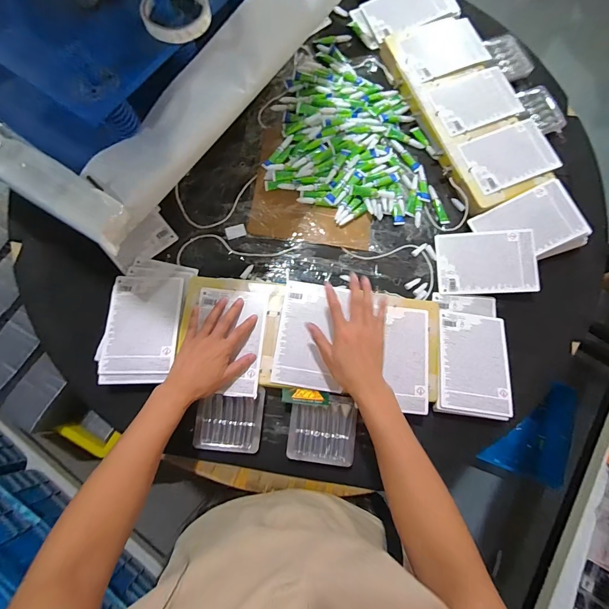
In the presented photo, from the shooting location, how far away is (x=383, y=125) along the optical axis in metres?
0.693

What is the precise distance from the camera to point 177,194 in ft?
2.142

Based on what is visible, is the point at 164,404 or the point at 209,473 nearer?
the point at 164,404

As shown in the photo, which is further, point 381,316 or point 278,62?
point 278,62

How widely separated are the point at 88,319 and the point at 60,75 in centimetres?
36.0

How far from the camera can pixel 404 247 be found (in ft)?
2.130

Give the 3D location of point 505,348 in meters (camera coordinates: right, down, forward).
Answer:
(0.347, 0.076, 0.596)

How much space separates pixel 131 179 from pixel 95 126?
2.87 inches

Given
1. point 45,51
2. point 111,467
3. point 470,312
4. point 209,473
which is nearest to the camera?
point 111,467

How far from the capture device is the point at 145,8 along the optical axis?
1.499 feet

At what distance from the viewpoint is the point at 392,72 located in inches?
28.85

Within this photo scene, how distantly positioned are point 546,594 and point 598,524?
0.451ft

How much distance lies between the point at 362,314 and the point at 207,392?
0.253 meters

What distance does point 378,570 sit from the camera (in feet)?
1.037

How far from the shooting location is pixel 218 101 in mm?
525

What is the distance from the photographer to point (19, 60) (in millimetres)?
459

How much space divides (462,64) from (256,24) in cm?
44.6

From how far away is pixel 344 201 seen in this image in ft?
2.142

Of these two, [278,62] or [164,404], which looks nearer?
[164,404]

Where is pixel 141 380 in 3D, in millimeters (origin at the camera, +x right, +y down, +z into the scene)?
(-261, 122, 553)

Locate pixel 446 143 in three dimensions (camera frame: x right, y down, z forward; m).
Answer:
(0.274, -0.312, 0.667)

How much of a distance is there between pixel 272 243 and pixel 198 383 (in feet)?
0.948

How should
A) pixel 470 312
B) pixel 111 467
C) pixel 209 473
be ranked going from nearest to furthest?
1. pixel 111 467
2. pixel 209 473
3. pixel 470 312
